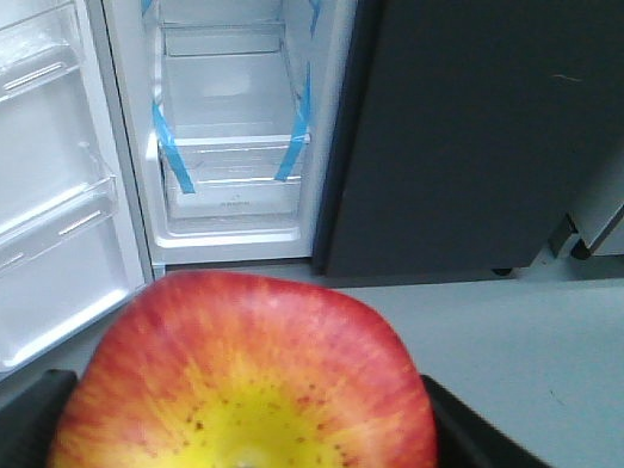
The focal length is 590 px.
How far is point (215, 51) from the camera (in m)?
1.344
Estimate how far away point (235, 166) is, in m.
1.175
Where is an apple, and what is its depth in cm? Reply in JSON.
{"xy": [242, 425], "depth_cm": 8.9}
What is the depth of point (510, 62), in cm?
88.9
